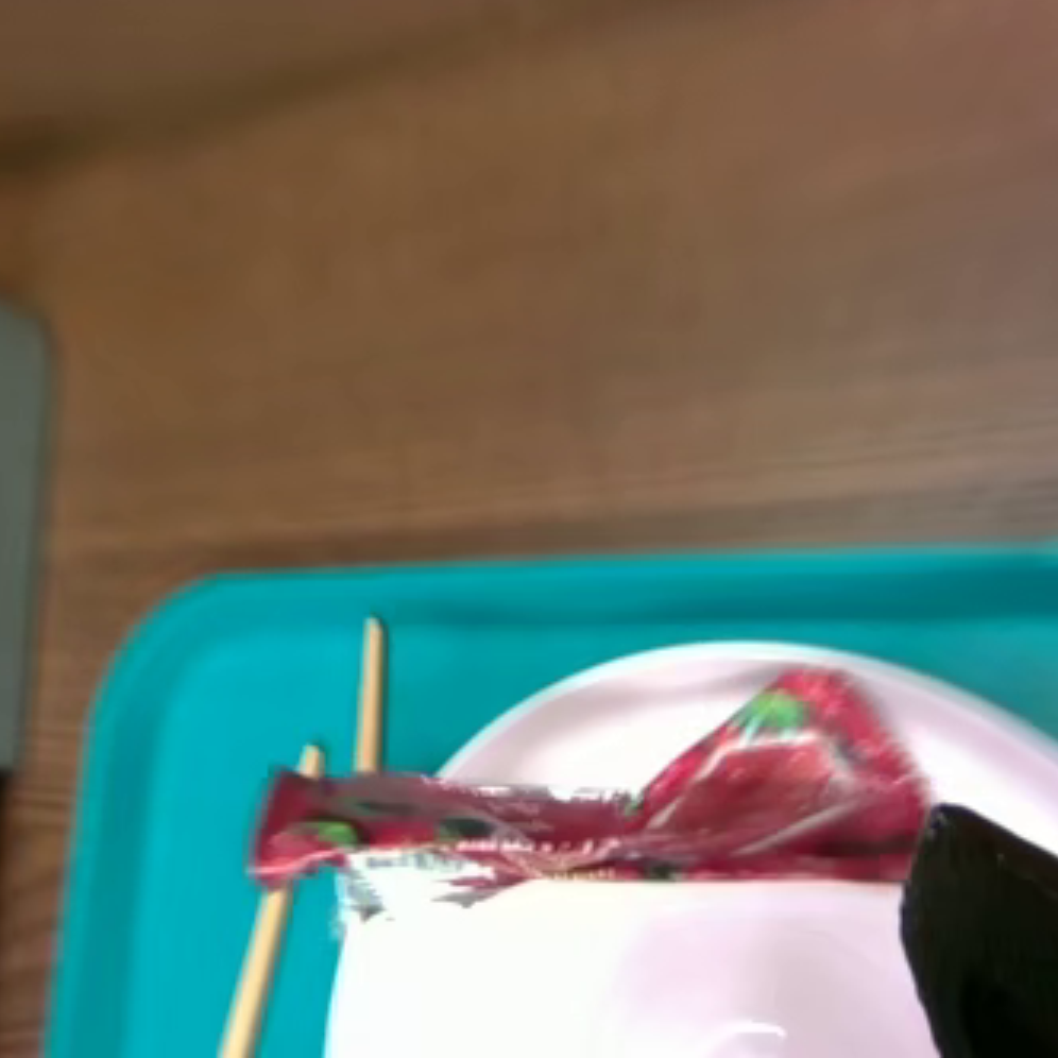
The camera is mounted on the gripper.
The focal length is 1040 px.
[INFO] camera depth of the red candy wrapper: 20.0cm
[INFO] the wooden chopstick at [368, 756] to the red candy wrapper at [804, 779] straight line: 11.1cm
